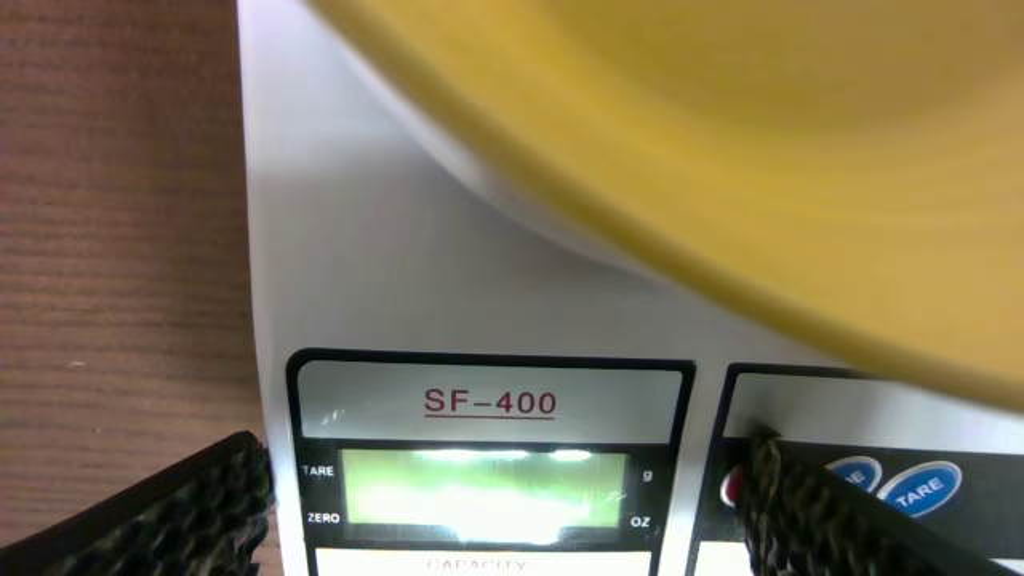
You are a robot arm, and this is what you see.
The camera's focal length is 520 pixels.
Input: The LCD — real length in centimeters?
Output: Around 5.1 cm
Input: What distance is the white scale from the camera at in centimeters?
Output: Around 8.7 cm
